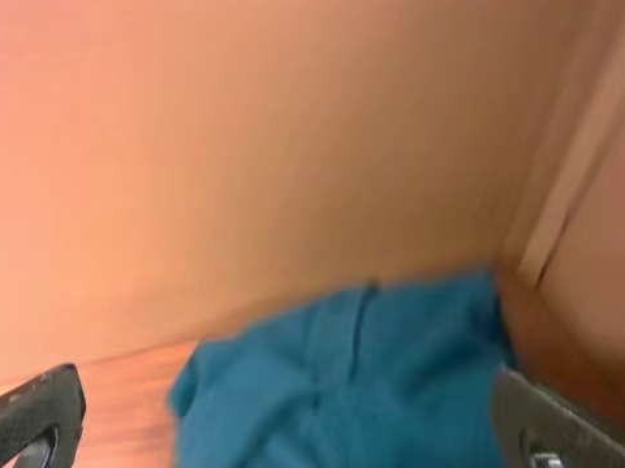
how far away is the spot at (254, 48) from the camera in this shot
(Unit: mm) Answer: approx. 327 mm
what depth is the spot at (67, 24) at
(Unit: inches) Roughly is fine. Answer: approx. 11 in
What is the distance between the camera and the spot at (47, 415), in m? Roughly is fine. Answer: approx. 0.08 m
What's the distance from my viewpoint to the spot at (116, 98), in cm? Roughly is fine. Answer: approx. 33 cm
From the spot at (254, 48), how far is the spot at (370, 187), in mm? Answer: approx. 184 mm
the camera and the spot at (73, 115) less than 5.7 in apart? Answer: no
